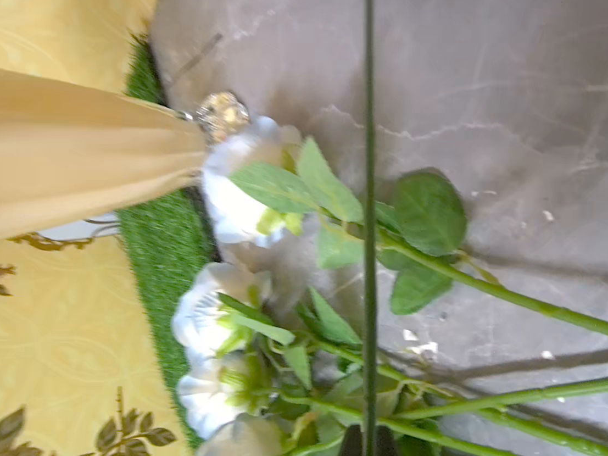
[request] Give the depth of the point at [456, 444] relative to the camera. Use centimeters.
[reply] 18.4
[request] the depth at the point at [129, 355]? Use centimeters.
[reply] 67.9
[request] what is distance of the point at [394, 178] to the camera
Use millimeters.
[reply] 205
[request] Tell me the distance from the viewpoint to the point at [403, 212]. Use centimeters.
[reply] 18.7
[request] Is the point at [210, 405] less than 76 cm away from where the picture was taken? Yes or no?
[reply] yes
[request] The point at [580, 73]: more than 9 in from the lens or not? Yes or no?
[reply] no
